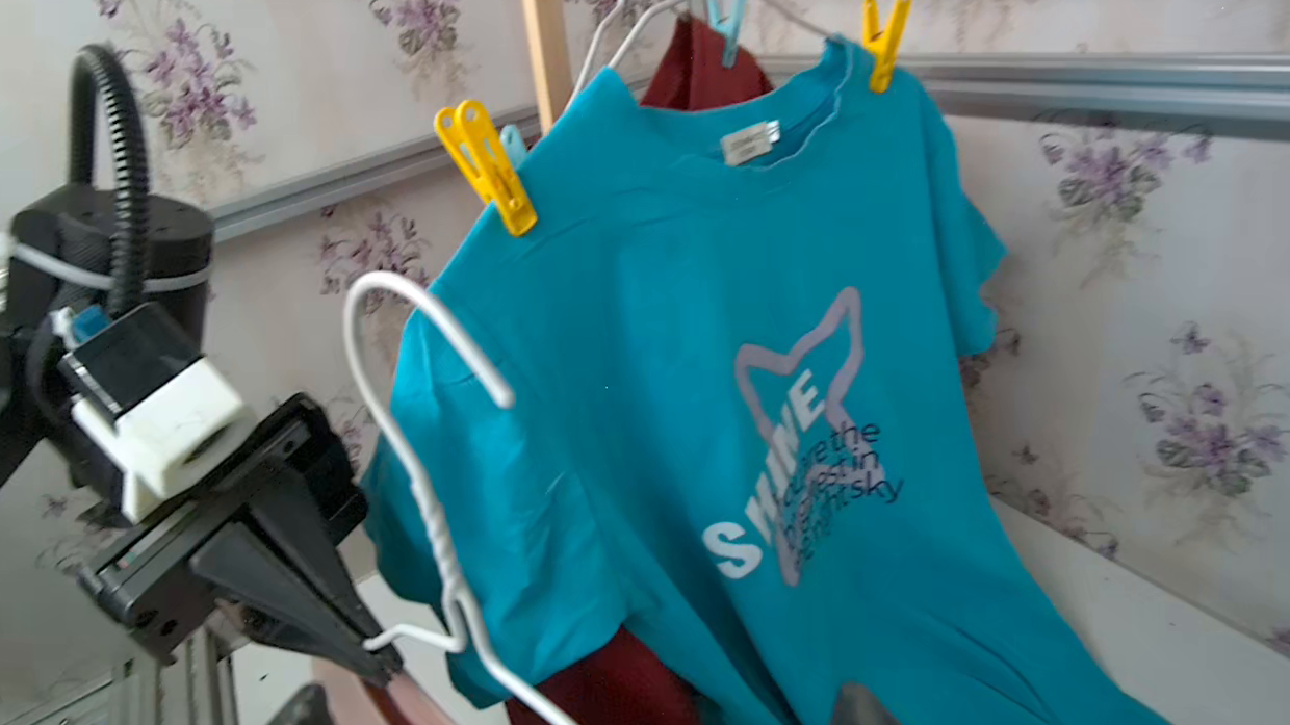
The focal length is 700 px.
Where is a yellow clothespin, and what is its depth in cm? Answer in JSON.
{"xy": [465, 130], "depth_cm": 26.9}
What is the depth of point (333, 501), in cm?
32.1
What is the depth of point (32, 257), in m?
0.279
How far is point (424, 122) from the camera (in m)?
0.727
